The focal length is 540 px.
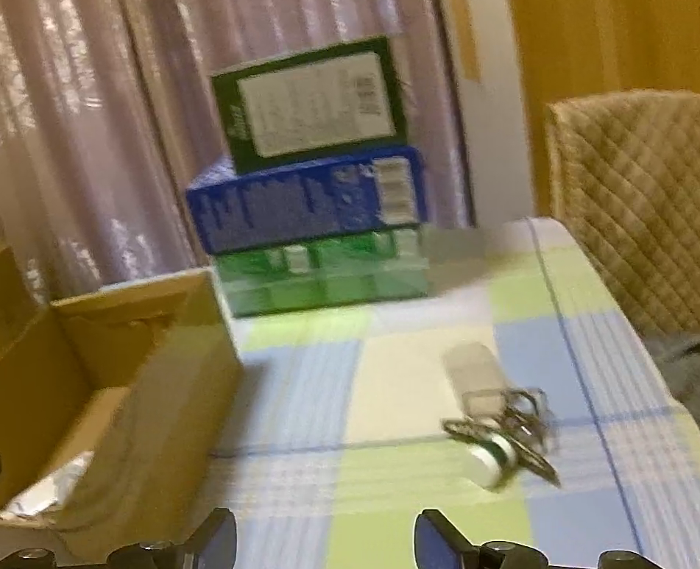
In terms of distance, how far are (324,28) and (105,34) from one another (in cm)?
68.1

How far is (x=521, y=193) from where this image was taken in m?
0.942

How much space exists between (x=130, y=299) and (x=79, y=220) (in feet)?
4.697

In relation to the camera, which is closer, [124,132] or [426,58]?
[426,58]

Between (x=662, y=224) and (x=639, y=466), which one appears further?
(x=662, y=224)

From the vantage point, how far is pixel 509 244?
776 millimetres

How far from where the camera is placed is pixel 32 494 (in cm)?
44.8

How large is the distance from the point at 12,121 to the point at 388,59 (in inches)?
64.44

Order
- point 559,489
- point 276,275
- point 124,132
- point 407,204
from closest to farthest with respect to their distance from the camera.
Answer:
point 559,489 < point 407,204 < point 276,275 < point 124,132

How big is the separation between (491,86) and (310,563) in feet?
3.010

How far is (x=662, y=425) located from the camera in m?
0.406

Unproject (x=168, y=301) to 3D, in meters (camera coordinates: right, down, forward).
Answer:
(-0.190, 0.014, 0.561)

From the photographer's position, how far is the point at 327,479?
1.425ft

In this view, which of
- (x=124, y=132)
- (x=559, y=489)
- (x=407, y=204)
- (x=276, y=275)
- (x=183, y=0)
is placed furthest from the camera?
(x=124, y=132)

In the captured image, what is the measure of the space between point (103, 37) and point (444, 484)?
1.679 meters

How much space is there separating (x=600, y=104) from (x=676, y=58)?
6.82 inches

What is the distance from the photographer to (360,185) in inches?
24.25

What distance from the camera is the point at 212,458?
1.585 ft

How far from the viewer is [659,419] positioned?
41.3cm

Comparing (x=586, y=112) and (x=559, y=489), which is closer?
(x=559, y=489)

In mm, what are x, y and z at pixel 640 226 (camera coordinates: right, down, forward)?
(429, -103, 742)

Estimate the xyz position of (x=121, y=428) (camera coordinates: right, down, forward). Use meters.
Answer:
(-0.158, 0.095, 0.349)

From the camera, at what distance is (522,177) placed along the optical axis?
889 millimetres
